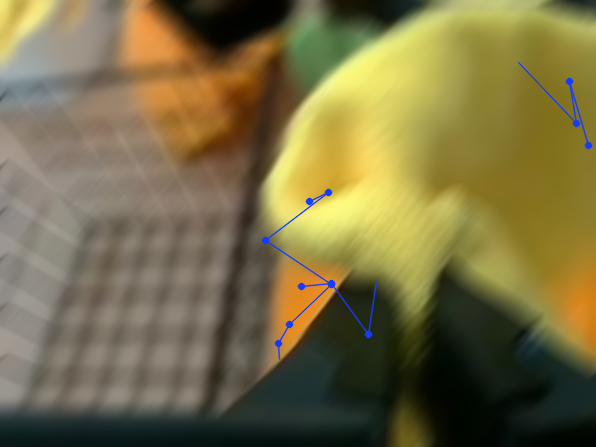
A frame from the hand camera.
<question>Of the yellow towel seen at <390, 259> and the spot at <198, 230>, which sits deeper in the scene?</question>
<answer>The spot at <198, 230>.</answer>
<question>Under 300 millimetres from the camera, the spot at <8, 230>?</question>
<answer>No.</answer>
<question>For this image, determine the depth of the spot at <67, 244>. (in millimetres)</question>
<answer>473 millimetres.</answer>
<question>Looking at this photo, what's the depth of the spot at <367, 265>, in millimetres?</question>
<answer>91 millimetres.</answer>
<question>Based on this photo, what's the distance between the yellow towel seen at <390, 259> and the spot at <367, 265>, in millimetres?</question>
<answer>4 millimetres.</answer>
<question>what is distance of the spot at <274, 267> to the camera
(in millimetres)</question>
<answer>410 millimetres.</answer>
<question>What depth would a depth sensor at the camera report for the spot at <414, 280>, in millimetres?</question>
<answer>90 millimetres.</answer>
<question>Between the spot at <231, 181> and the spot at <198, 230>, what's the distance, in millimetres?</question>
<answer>44 millimetres.</answer>
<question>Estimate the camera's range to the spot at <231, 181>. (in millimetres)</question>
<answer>456 millimetres.</answer>
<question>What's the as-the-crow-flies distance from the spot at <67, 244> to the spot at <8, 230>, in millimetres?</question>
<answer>65 millimetres.</answer>
